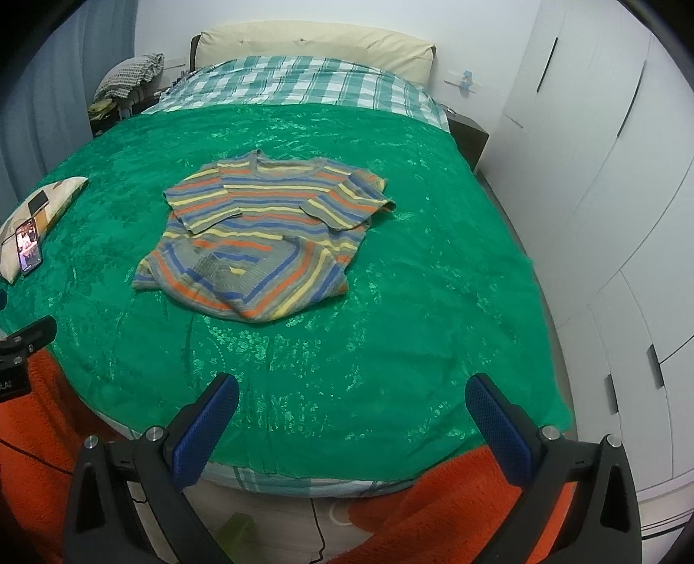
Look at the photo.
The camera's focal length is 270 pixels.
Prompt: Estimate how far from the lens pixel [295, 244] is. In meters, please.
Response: Approximately 0.383 m.

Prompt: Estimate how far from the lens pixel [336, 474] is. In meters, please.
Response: Approximately 0.255 m.

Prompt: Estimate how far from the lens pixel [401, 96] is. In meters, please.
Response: Approximately 1.126 m.

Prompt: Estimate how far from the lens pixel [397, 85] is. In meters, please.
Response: Approximately 1.152 m.

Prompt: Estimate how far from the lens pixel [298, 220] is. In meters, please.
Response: Approximately 0.428 m.

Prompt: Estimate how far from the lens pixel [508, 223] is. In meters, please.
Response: Approximately 1.368 m.

